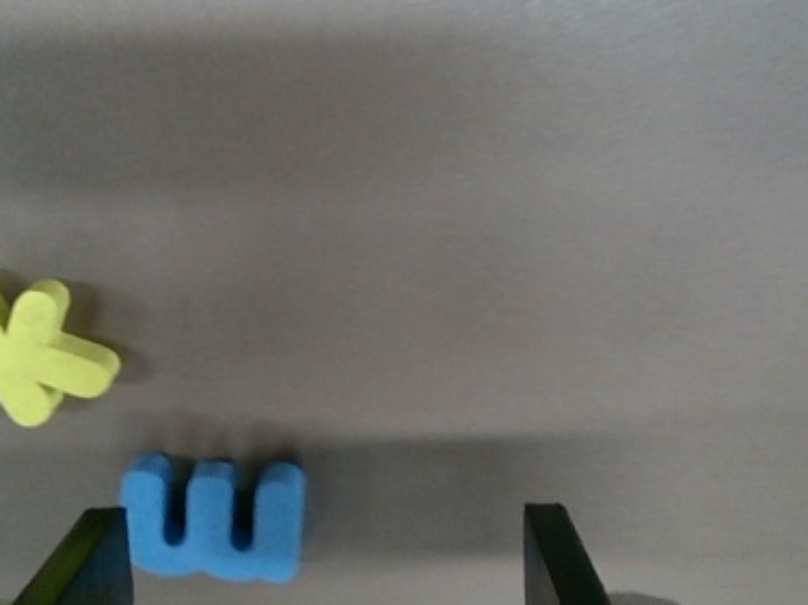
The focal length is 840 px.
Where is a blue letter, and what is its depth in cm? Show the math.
Location: (212, 517)
Edges: (209, 576), (215, 462)
Span in pixels = sqrt((215 - 209)^2 + (576 - 462)^2) = 114 px
Actual span: about 2.4 cm
Distance from the camera = focal length * actual span / span in pixels = 840 * 2.4 / 114 = 17.7 cm
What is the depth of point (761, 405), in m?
0.170
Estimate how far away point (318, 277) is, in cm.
16.3
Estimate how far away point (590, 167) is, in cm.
15.7
